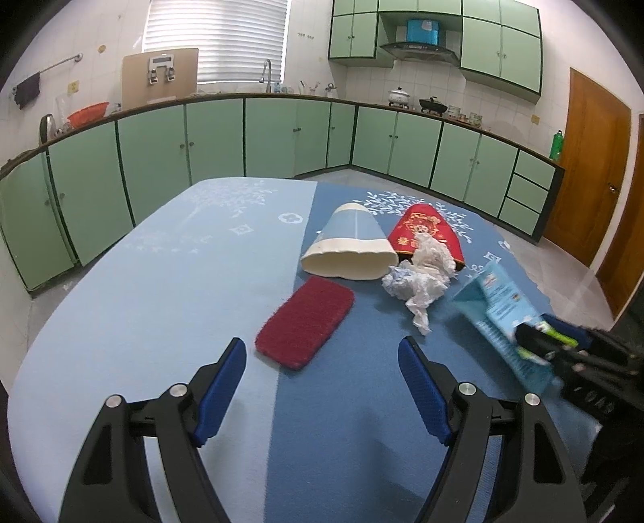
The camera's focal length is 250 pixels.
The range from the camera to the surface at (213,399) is 0.073 metres.
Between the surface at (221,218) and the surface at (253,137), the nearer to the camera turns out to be the surface at (221,218).
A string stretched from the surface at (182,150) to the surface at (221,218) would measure 1.294 metres.
